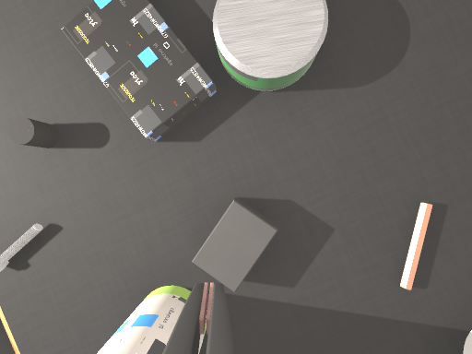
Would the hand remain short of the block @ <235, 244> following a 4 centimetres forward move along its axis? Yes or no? Yes
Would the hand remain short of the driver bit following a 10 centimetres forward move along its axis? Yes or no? No
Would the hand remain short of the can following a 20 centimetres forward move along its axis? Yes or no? No
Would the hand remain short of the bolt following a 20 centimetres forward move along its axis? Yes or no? No
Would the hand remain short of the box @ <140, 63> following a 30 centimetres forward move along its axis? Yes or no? No
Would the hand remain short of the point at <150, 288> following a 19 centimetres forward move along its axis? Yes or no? No
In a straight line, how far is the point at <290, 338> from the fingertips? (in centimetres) 13.5
